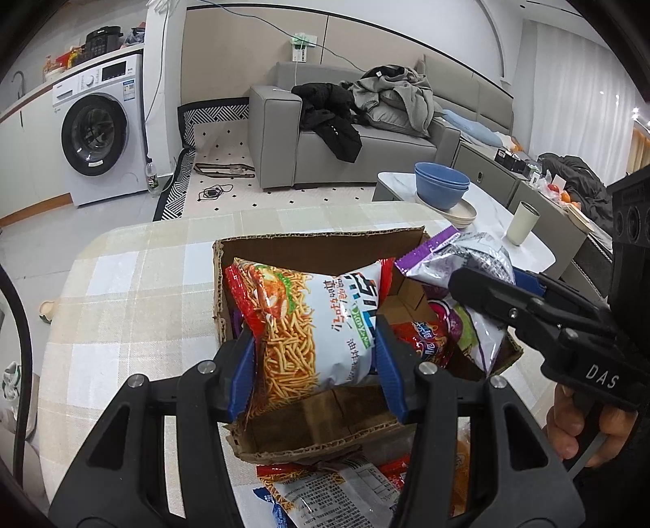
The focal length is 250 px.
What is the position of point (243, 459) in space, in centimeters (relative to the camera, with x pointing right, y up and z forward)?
(-3.5, -9.5, 8.1)

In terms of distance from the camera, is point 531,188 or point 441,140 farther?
point 441,140

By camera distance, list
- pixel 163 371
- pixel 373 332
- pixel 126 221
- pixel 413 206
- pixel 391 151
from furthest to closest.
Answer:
pixel 391 151 → pixel 126 221 → pixel 413 206 → pixel 163 371 → pixel 373 332

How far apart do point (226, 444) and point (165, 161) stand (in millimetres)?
1517

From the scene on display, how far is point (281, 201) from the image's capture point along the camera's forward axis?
4.261 ft

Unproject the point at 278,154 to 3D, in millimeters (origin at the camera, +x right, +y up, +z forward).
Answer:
(-217, 508, 1222)

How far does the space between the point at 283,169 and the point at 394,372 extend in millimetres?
1321

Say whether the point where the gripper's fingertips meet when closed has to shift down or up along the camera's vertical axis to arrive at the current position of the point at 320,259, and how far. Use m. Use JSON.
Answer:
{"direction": "up", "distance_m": 0.029}

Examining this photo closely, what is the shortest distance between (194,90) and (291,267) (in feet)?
6.291

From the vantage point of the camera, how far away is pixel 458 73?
1759mm

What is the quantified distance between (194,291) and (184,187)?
50.84 inches

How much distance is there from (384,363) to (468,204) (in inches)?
29.48

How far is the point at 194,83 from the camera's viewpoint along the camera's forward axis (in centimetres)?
136.0

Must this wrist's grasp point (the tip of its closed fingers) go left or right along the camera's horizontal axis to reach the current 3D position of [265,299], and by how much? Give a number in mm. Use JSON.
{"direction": "left", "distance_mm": 25}

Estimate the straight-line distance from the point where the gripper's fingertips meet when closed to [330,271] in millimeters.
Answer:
114

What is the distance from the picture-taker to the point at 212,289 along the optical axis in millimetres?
281

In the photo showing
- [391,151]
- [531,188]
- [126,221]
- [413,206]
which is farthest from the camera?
[391,151]

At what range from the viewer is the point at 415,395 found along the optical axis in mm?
73

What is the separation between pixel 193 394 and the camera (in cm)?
6.3

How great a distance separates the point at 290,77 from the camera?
56.93 inches

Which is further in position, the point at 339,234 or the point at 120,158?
the point at 120,158

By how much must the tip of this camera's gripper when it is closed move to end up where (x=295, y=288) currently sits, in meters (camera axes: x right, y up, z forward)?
(-0.012, 0.018, -0.012)

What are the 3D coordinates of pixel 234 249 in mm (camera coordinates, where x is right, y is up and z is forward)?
(-71, 2, 199)

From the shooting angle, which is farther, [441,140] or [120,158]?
[441,140]

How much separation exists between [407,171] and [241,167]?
108.6 centimetres

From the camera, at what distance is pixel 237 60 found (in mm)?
1351

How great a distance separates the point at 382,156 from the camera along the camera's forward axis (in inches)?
54.91
